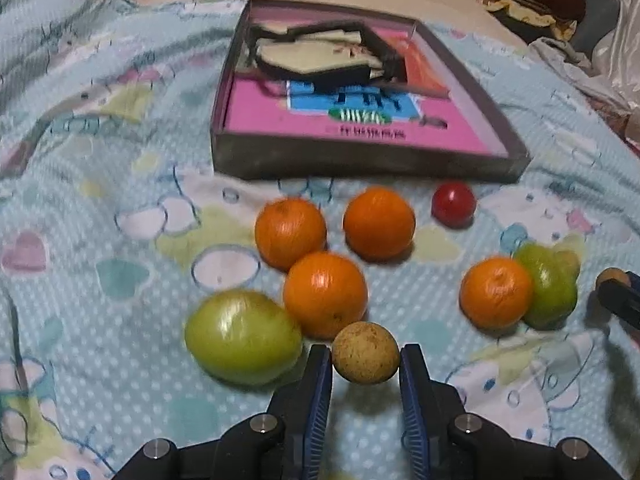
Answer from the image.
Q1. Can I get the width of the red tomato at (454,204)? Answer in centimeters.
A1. 2.9

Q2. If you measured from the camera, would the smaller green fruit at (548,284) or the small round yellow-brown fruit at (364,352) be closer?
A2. small round yellow-brown fruit

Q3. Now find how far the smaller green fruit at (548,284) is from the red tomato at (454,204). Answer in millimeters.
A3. 77

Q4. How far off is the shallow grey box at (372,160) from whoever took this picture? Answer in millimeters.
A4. 213

